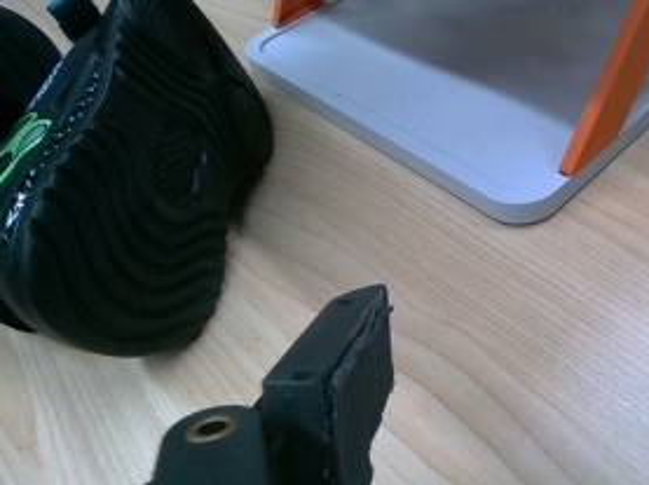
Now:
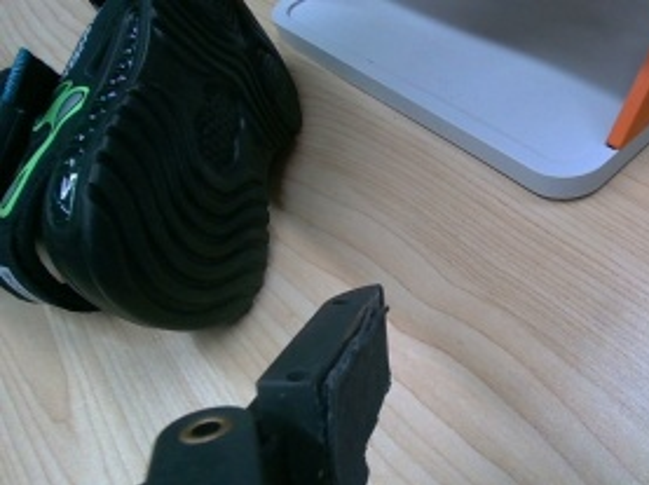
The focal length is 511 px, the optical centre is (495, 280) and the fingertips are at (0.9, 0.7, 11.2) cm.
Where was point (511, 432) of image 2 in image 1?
[465, 449]
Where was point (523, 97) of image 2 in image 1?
[482, 126]
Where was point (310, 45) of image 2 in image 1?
[282, 80]
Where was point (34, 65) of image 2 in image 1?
out of view
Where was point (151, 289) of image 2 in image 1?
[90, 317]
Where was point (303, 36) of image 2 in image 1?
[276, 71]
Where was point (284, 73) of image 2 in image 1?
[257, 106]
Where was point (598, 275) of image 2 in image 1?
[551, 296]
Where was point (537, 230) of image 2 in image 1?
[494, 254]
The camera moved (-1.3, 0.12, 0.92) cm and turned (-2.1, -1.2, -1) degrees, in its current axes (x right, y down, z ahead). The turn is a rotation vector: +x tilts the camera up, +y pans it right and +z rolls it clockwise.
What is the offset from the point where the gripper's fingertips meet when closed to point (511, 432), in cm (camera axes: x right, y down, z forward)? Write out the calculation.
In image 1: (465, 449)
Lens distortion: small
Without the rotation = (465, 449) rotated by (2.1, 1.2, 1) degrees = (473, 428)
Disparity in x = 473 - 511 = -38 px
Pixels from centre = 473 - 495 = -22 px
Depth = (focal length × move right - pixels from centre × move ahead) / disparity = (511 × (-1.3) - (-22) × 0.92) / (-38) = (-664.3 - (-20.24)) / (-38) = -644.06 / (-38) = 16.9 cm
Right of the camera = (x - centre x) × depth / focal length = (511 - 495) × 16.9 / 511 = 0.5 cm
Down from the camera = (y - centre y) × depth / focal length = (432 - 280) × 16.9 / 511 = 5.0 cm
Offset = (right, down, depth) - fingertips = (0.5, 5.0, 16.9) - (0.9, 0.7, 11.2) = (-0.4, 4.3, 5.7) cm
If I closed now, would that point be between the fingertips? no
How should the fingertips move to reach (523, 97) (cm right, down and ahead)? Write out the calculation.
In image 1: (482, 126)
Lens distortion: small
Without the rotation = (482, 126) rotated by (2.1, 1.2, 1) degrees = (496, 105)
Disparity in x = 496 - 523 = -27 px
Pixels from centre = 496 - 495 = 1 px
Depth = (focal length × move right - pixels from centre × move ahead) / disparity = (511 × (-1.3) - 1 × 0.92) / (-27) = (-664.3 - 0.92) / (-27) = -665.22 / (-27) = 24.6 cm
Right of the camera = (x - centre x) × depth / focal length = (523 - 495) × 24.6 / 511 = 1.3 cm
Down from the camera = (y - centre y) × depth / focal length = (97 - 280) × 24.6 / 511 = -8.8 cm
Offset = (right, down, depth) - fingertips = (1.3, -8.8, 24.6) - (0.9, 0.7, 11.2) = (0.4, -9.5, 13.4) cm
If I closed now, would that point be between the fingertips? no
